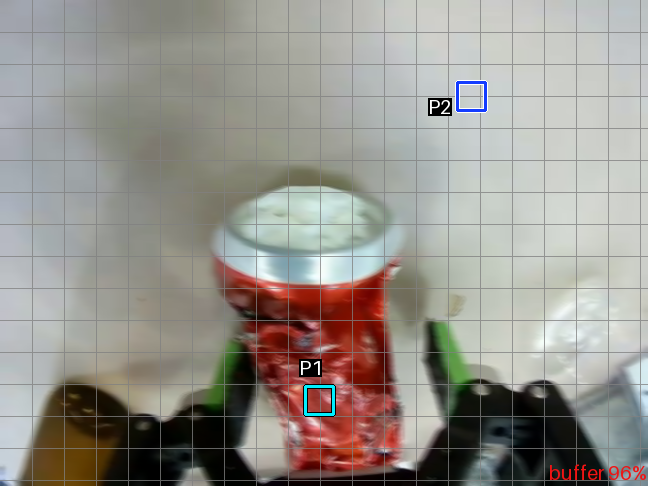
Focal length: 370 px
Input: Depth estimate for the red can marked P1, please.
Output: I'd estimate 4.5 inches.
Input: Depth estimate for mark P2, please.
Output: About 4.4 inches.
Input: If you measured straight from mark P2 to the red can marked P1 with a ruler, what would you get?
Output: The distance is about 4.5 inches.
